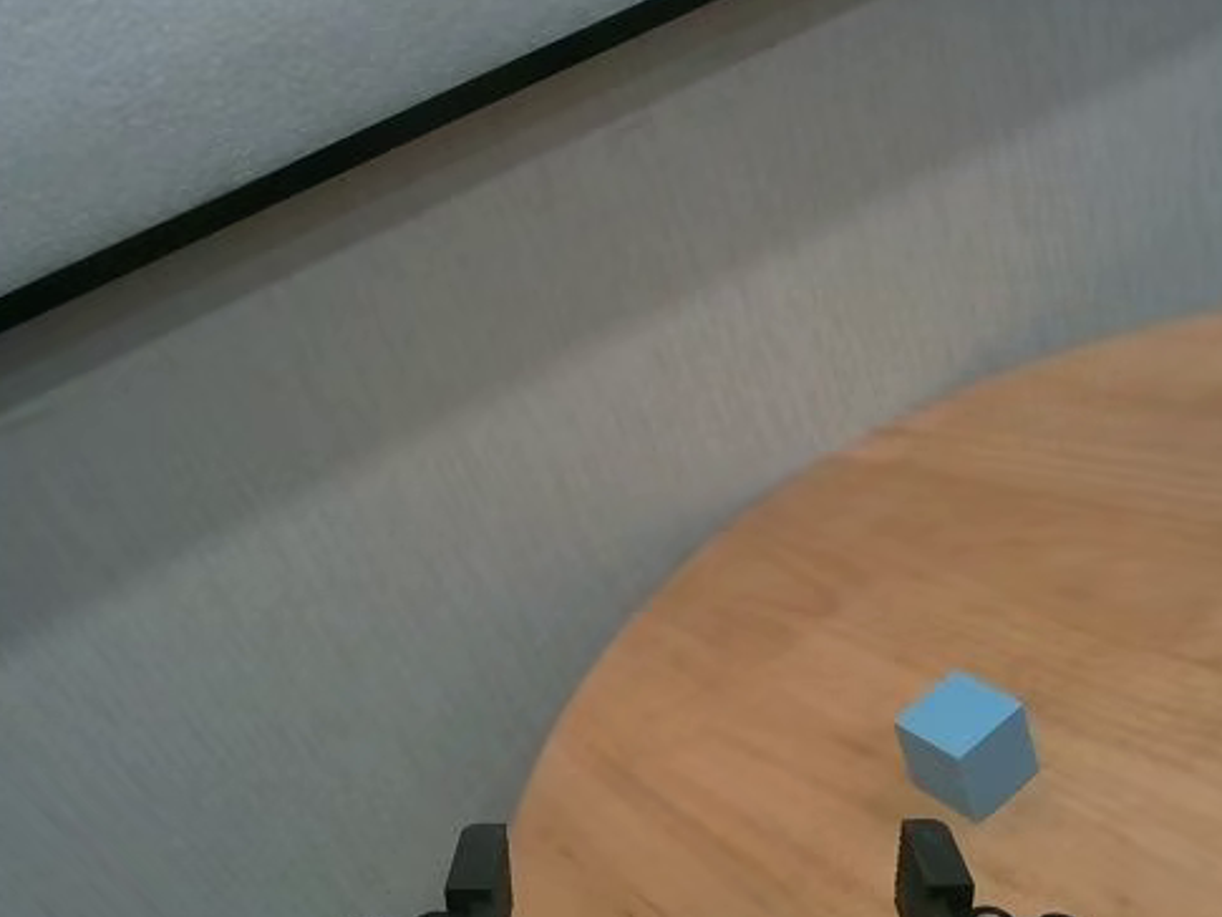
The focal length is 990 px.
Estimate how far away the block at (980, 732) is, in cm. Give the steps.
Real size ≈ 4.5 cm
Edge pixels: (919, 787), (1017, 700)
Size in the image = √((1017 − 919)² + (787 − 700)²) = 131 px
Depth = focal length × real size / size in the image = 990 × 4.5 / 131 = 34.0 cm
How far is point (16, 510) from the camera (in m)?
0.428
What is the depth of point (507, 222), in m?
0.457
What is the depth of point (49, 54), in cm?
35.9
